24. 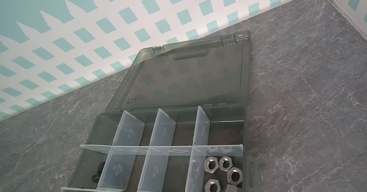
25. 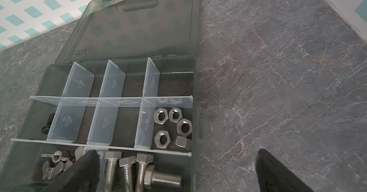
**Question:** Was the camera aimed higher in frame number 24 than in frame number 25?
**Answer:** yes

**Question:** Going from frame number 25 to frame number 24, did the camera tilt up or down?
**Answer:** up

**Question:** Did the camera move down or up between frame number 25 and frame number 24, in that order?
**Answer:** up

